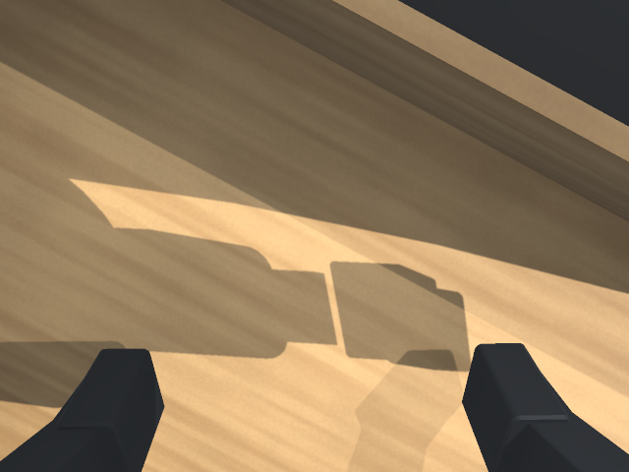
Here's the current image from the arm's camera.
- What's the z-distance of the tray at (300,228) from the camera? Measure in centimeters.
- Approx. 10.6 centimeters.
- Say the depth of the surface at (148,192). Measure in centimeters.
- Approx. 10.7 centimeters.
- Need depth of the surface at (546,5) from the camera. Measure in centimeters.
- Approx. 9.4 centimeters.
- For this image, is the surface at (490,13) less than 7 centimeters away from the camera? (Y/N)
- N.
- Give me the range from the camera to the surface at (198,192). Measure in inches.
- Approx. 4.2 inches.
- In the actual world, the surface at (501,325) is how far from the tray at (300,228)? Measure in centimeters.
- Approx. 5.7 centimeters.
